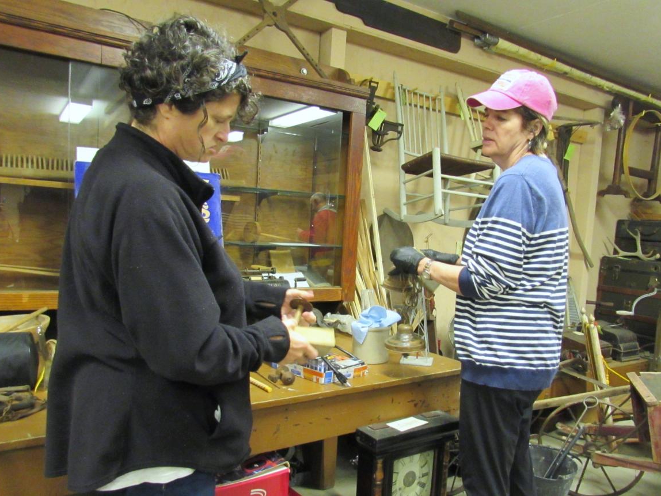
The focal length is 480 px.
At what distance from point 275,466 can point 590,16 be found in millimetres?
2960

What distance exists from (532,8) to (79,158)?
99.4 inches

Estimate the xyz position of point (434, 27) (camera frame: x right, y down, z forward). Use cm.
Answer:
(62, -131, 284)

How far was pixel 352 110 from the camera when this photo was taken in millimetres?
2148

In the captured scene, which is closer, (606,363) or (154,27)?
(154,27)

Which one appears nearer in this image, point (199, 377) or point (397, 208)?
point (199, 377)

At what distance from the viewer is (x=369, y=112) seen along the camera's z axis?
2.52 metres

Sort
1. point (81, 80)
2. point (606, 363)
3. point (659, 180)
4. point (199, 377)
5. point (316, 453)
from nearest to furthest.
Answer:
1. point (199, 377)
2. point (81, 80)
3. point (316, 453)
4. point (606, 363)
5. point (659, 180)

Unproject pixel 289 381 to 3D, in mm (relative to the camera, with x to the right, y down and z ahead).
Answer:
(-140, 452, 1619)

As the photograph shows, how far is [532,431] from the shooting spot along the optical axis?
3.07 m

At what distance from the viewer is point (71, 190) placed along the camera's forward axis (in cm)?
173

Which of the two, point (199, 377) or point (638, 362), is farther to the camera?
point (638, 362)

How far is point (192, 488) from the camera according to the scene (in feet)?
2.77

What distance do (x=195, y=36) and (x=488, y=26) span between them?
262cm

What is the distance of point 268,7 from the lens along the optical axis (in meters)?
2.16

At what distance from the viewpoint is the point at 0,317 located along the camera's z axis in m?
1.52

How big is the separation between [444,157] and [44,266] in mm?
1819

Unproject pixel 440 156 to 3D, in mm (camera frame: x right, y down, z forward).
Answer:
(548, -455, 2379)

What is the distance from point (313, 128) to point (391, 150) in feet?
2.52

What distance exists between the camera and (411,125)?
112 inches

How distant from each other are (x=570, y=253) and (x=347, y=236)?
8.51ft

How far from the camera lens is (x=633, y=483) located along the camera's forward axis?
2293mm

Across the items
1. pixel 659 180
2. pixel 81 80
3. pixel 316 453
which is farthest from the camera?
pixel 659 180
